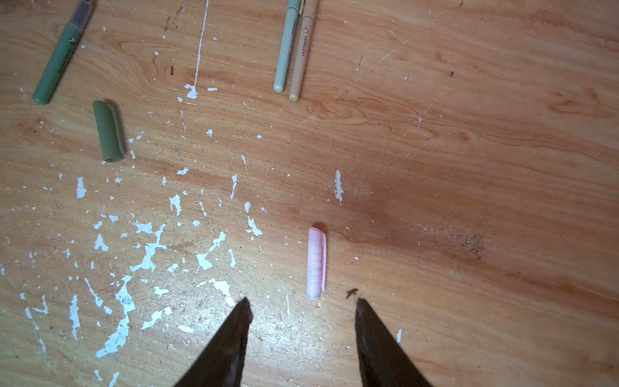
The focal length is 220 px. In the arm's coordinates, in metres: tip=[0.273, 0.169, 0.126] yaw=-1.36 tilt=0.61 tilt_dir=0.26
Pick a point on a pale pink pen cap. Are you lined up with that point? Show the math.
Pale pink pen cap: at (317, 241)
Spot straight below the gripper: (304, 261)
Gap right in the picture ≈ 0.012 m
Gap up in the picture ≈ 0.018 m
Picture right, in the arm's axes = (cos(yaw), sin(yaw)) = (cos(-1.36), sin(-1.36)) = (0.209, -0.978)
Picture up, in the arm's axes = (-sin(yaw), cos(yaw)) = (0.978, 0.209)
Move = gap right · picture right + gap up · picture up = 0.012 · (0.209, -0.978) + 0.018 · (0.978, 0.209) = (0.020, -0.008) m
New position = tip + move = (0.273, 0.169) + (0.020, -0.008) = (0.293, 0.161) m
Distance to move = √(0.020² + (-0.008)²) = 0.022 m
Lined up (within 0.02 m)? 0.022 ≥ 0.02, so no
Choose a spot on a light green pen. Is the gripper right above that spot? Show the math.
Light green pen: at (280, 71)
Spot straight below the gripper: (304, 261)
Gap right in the picture ≈ -0.023 m
Gap up in the picture ≈ 0.174 m
Picture right, in the arm's axes = (cos(yaw), sin(yaw)) = (cos(-1.36), sin(-1.36)) = (0.209, -0.978)
Picture up, in the arm's axes = (-sin(yaw), cos(yaw)) = (0.978, 0.209)
Move = gap right · picture right + gap up · picture up = -0.023 · (0.209, -0.978) + 0.174 · (0.978, 0.209) = (0.165, 0.059) m
New position = tip + move = (0.273, 0.169) + (0.165, 0.059) = (0.438, 0.228) m
Distance to move = √(0.165² + 0.059²) = 0.175 m
Lined up (within 0.02 m)? 0.175 ≥ 0.02, so no
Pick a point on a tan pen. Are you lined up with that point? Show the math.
Tan pen: at (304, 38)
Spot straight below the gripper: (304, 261)
Gap right in the picture ≈ 0.001 m
Gap up in the picture ≈ 0.206 m
Picture right, in the arm's axes = (cos(yaw), sin(yaw)) = (cos(-1.36), sin(-1.36)) = (0.209, -0.978)
Picture up, in the arm's axes = (-sin(yaw), cos(yaw)) = (0.978, 0.209)
Move = gap right · picture right + gap up · picture up = 0.001 · (0.209, -0.978) + 0.206 · (0.978, 0.209) = (0.202, 0.042) m
New position = tip + move = (0.273, 0.169) + (0.202, 0.042) = (0.475, 0.211) m
Distance to move = √(0.202² + 0.042²) = 0.206 m
Lined up (within 0.02 m)? 0.206 ≥ 0.02, so no
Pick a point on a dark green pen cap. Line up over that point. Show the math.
Dark green pen cap: at (108, 124)
Spot straight below the gripper: (304, 261)
Gap right in the picture ≈ -0.191 m
Gap up in the picture ≈ 0.123 m
Picture right, in the arm's axes = (cos(yaw), sin(yaw)) = (cos(-1.36), sin(-1.36)) = (0.209, -0.978)
Picture up, in the arm's axes = (-sin(yaw), cos(yaw)) = (0.978, 0.209)
Move = gap right · picture right + gap up · picture up = -0.191 · (0.209, -0.978) + 0.123 · (0.978, 0.209) = (0.080, 0.213) m
New position = tip + move = (0.273, 0.169) + (0.080, 0.213) = (0.353, 0.382) m
Distance to move = √(0.080² + 0.213²) = 0.228 m
Already lined up (within 0.02 m)? 0.228 ≥ 0.02, so no
